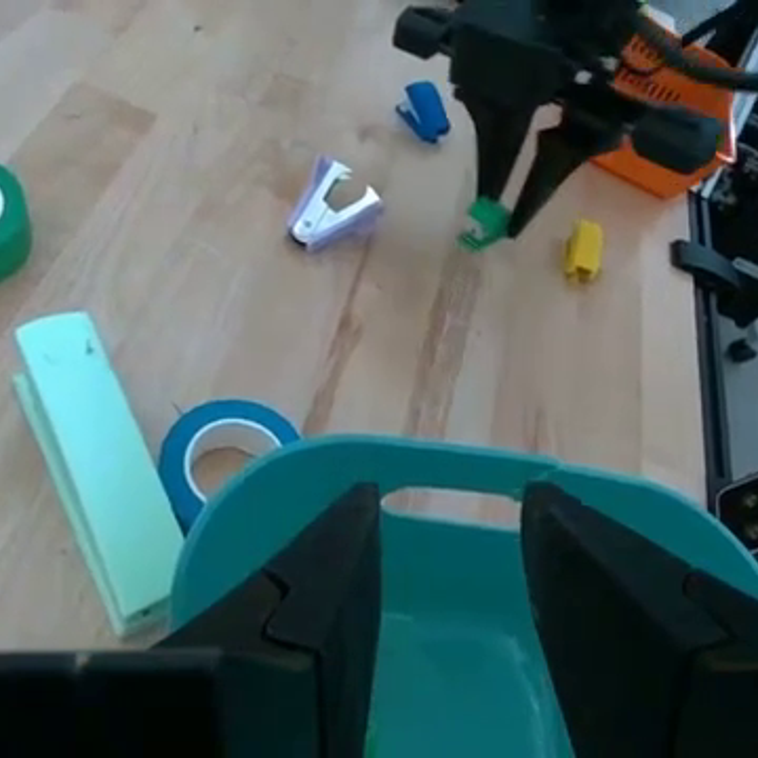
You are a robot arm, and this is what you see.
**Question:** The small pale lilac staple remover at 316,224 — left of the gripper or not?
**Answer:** yes

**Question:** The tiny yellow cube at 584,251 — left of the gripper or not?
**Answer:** no

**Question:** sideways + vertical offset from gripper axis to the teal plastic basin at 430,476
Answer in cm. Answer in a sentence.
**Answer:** Shift 0.3 cm right and 3.9 cm down.

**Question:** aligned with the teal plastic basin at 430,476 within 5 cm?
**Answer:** yes

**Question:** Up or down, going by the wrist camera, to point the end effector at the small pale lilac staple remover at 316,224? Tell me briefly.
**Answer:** Up, as the camera sees it.

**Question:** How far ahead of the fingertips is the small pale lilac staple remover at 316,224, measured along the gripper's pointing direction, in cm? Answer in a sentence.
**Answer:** I'd say 28.8 cm.

